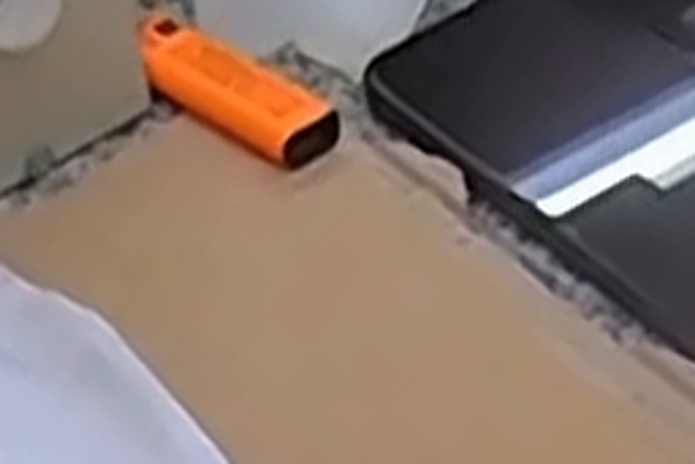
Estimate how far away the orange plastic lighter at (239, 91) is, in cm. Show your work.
Opposite edges: (140, 29), (339, 141)
Actual size ≈ 7.0 cm
Size in pixels = √((339 - 140)² + (141 - 29)²) = 228 px
Focal length ≈ 1970 px
Distance = focal length × actual size / size in pixels = 1970 × 7.0 / 228 = 60.5 cm
